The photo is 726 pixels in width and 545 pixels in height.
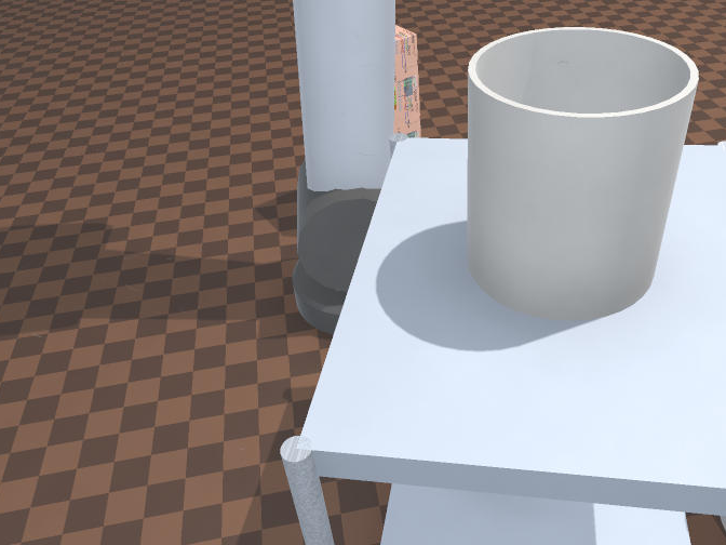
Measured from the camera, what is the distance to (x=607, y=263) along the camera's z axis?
0.905ft

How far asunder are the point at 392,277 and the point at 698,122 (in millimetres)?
745

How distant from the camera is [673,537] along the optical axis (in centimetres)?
43.7

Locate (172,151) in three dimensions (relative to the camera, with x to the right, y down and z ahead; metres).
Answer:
(-0.259, -0.165, 0.954)

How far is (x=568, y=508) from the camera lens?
18.15 inches

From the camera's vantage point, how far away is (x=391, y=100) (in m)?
0.539

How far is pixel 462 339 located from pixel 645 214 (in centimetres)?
9.1

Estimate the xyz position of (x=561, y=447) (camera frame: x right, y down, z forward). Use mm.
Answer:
(72, 64, 245)

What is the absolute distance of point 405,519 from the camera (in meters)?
0.469

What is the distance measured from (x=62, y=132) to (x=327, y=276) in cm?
62.8

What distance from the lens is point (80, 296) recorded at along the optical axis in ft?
2.369

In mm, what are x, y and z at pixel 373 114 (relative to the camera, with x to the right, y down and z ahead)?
(8, -122, 528)

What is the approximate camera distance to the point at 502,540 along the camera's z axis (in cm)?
44.9

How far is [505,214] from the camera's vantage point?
27.8 centimetres

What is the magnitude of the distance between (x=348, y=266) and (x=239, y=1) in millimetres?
1061

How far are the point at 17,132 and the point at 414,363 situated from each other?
0.953 metres

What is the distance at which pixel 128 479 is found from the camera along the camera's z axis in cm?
53.9

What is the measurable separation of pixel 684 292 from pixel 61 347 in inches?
22.25
